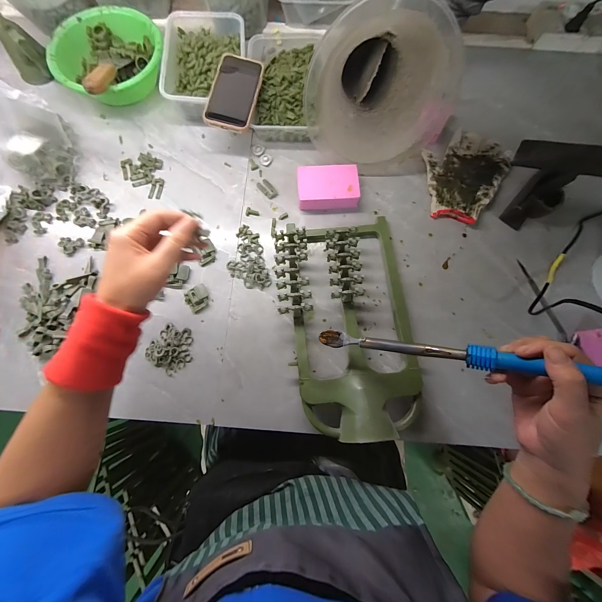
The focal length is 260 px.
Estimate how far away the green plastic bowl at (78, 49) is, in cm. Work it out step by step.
Endpoints: (46, 55), (162, 55)
True size ≈ 22.6 cm
Size in the image = 162 − 46 = 116 px
Distance from the camera = focal length × true size ÷ size in the image = 260 × 22.6 ÷ 116 = 50.7 cm
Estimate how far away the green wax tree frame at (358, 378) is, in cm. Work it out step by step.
Endpoints: (326, 228), (373, 442)
True size ≈ 33.7 cm
Size in the image = √((373 − 326)² + (442 − 228)²) = 219 px
Distance from the camera = focal length × true size ÷ size in the image = 260 × 33.7 ÷ 219 = 40.0 cm
